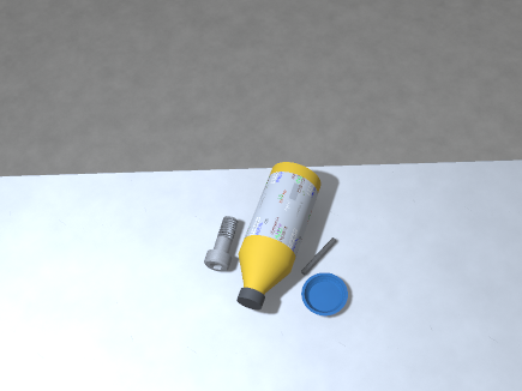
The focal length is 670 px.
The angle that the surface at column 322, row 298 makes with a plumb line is 90 deg.
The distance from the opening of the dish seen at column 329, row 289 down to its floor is 0.7cm.
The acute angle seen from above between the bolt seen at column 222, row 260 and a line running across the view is 75 deg.
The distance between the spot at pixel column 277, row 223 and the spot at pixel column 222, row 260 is 8.1cm.
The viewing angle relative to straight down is 32 deg.
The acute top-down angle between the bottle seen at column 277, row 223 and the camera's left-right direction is 71 deg.
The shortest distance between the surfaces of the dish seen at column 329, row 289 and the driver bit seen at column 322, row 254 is 0.9cm.
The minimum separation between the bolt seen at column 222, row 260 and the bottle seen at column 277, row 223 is 1.3cm.
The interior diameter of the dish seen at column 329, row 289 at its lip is 4.8cm.
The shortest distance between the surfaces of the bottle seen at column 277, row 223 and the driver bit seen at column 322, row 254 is 1.6cm.
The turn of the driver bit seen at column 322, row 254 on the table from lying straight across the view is 48 deg.
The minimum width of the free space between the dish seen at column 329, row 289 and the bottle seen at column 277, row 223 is 2.2cm.
